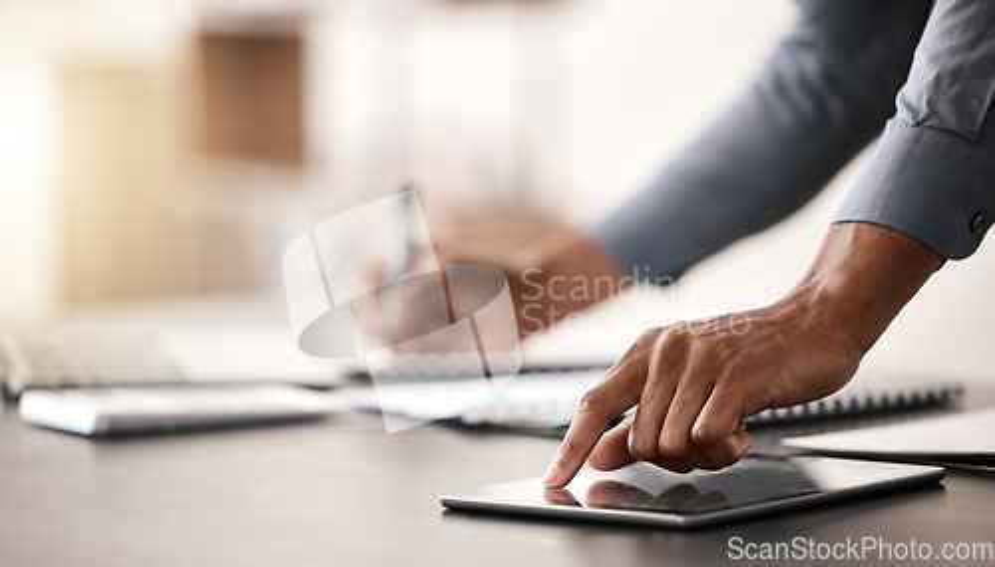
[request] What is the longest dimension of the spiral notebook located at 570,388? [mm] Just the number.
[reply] 343
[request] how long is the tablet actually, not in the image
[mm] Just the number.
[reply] 206
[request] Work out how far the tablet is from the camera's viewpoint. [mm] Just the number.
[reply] 777
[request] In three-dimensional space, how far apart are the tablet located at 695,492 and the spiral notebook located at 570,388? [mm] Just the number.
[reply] 327
